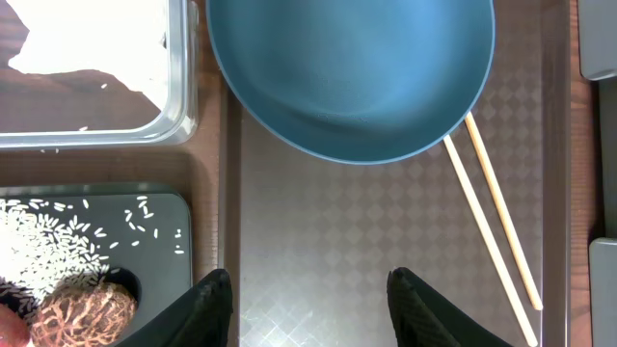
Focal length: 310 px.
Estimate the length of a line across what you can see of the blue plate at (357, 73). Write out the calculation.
Physical span ≈ 18.1 cm
Edge pixels: (228, 81), (485, 81)
Apparent span = 485 − 228 = 257 px
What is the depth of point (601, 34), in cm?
28.1
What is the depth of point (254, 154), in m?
0.24
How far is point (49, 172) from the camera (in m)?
0.22
